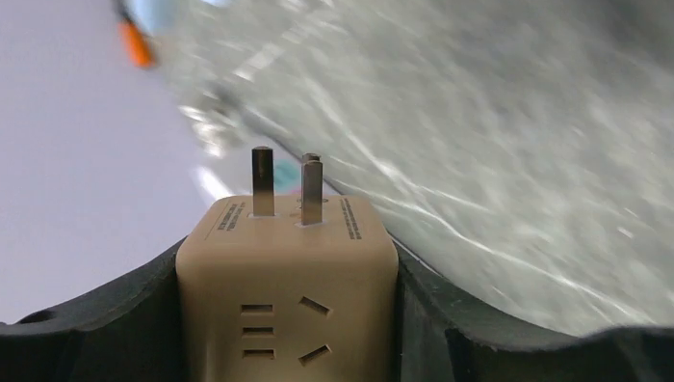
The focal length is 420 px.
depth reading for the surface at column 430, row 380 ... 88 millimetres
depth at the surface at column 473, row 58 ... 203 millimetres
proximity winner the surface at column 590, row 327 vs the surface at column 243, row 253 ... the surface at column 243, row 253
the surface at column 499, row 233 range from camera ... 247 millimetres
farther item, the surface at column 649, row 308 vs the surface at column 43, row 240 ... the surface at column 43, row 240
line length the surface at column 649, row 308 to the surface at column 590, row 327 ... 38 millimetres
